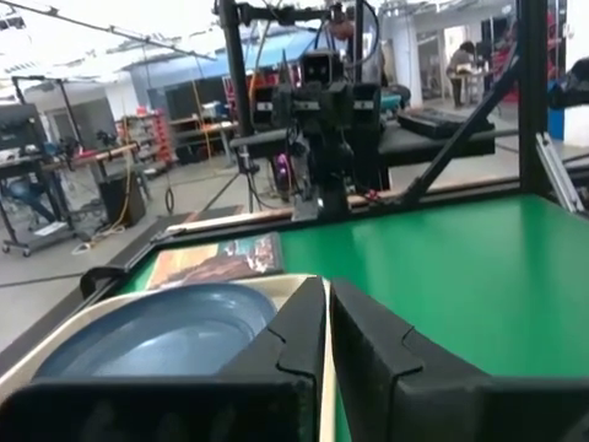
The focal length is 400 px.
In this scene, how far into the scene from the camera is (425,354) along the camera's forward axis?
6.5cm

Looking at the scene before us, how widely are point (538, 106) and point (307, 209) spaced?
525 mm

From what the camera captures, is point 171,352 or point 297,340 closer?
point 297,340

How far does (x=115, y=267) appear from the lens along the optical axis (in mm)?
807

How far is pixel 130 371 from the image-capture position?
49.8 centimetres

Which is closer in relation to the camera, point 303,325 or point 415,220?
point 303,325

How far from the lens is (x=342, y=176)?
756 mm

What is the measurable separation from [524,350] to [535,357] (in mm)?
14

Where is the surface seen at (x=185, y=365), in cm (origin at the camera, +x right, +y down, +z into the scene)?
(-13.5, 17.9, 48.9)

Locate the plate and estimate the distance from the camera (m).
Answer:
(158, 330), 0.576 m

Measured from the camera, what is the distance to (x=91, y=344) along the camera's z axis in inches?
20.65

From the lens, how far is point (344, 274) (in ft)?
2.20

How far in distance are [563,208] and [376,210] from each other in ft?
1.19

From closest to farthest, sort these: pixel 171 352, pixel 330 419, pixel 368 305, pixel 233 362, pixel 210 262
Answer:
pixel 233 362 → pixel 368 305 → pixel 330 419 → pixel 171 352 → pixel 210 262

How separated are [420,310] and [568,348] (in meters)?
0.17

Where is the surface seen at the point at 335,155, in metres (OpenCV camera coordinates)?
(0.076, -0.122, 0.745)

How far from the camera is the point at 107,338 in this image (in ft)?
1.79

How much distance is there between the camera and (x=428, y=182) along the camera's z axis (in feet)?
2.88
